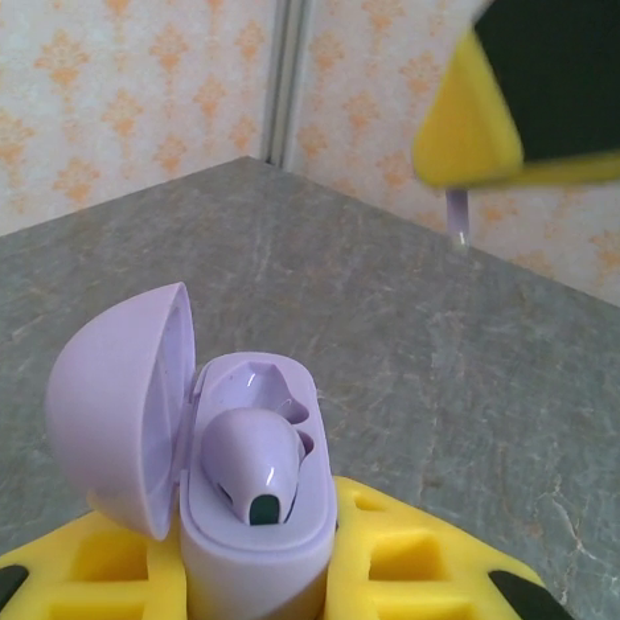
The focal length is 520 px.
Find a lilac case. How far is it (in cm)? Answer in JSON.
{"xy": [163, 436], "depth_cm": 6.9}
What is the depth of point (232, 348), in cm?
43.5
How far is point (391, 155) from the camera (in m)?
0.713
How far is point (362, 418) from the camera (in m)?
0.386
